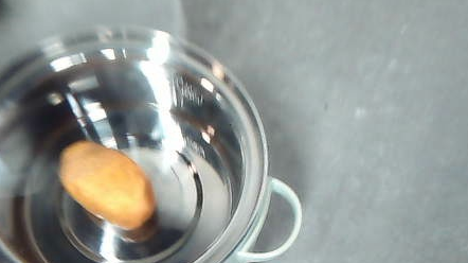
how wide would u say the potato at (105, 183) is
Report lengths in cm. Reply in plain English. To grasp the potato at (105, 183), the gripper must open about 6 centimetres.
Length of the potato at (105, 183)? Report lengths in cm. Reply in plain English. The physical length of the potato at (105, 183) comes to roughly 9 centimetres.
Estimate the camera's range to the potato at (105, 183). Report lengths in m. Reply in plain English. The depth of the potato at (105, 183) is 0.40 metres.
